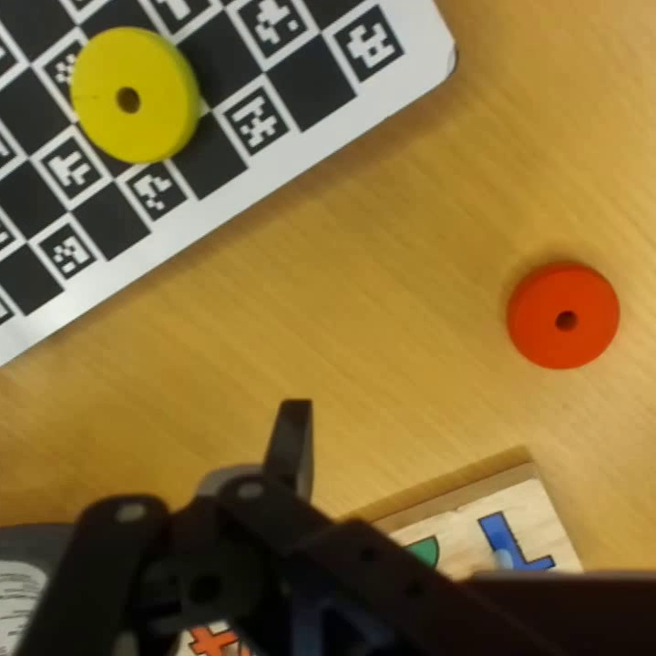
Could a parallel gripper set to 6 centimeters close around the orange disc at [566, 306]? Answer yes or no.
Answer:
yes
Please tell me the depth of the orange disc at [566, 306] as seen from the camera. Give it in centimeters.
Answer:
Depth: 22.3 centimeters.
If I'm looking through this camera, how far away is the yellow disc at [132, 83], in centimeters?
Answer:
It's roughly 19.1 centimeters from the lens.
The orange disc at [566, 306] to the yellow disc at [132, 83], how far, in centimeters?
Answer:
They're about 15.1 centimeters apart.
